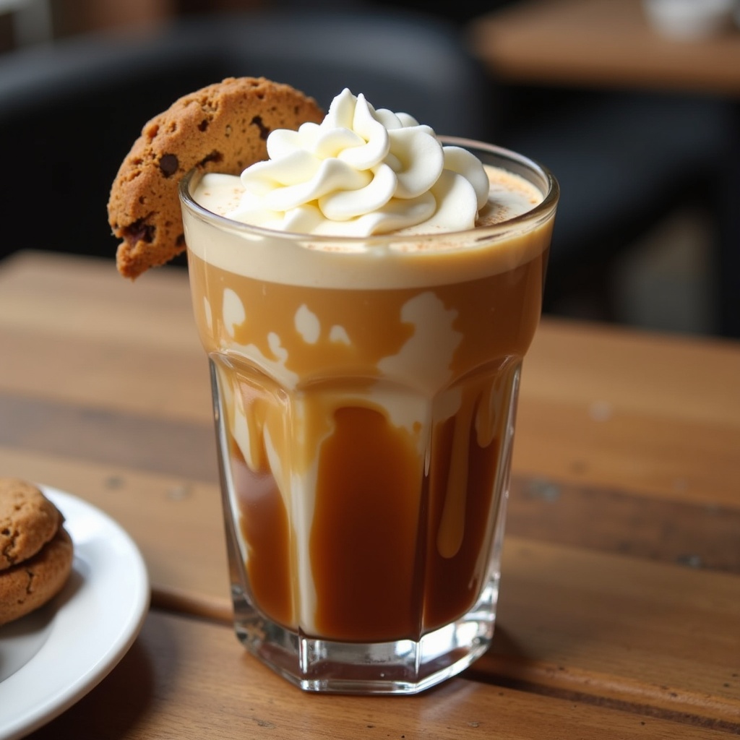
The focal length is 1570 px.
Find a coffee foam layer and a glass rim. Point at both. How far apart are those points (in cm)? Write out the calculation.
Coffee foam layer: pixel (370, 251), depth: about 34.3 cm
Glass rim: pixel (394, 236), depth: about 34.3 cm
Gap across the image: about 0.6 cm
Depth gap = 34.3 - 34.3 = 0.0 cm
Total distance = sqrt(gap across the image^2 + depth gap^2) = sqrt(0.6^2 + 0.0^2) = 0.6 cm
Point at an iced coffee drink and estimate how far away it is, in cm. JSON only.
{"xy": [367, 388], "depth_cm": 36.5}
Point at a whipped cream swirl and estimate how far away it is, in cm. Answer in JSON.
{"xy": [361, 178], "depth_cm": 36.5}
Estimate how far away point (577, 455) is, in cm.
49.5
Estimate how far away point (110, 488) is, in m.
0.470
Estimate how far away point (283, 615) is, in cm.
39.7
